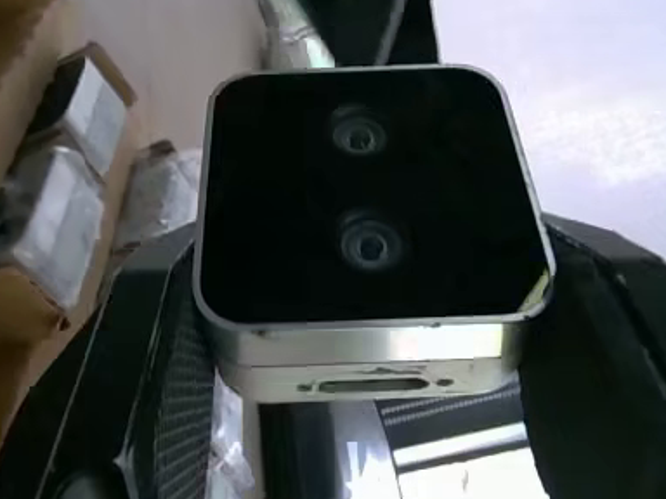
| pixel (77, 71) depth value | 204 mm |
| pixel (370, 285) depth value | 84 mm |
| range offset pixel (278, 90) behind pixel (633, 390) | 36 mm |
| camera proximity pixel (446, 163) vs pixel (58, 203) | Pixel (446, 163) |
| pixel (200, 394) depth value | 83 mm |
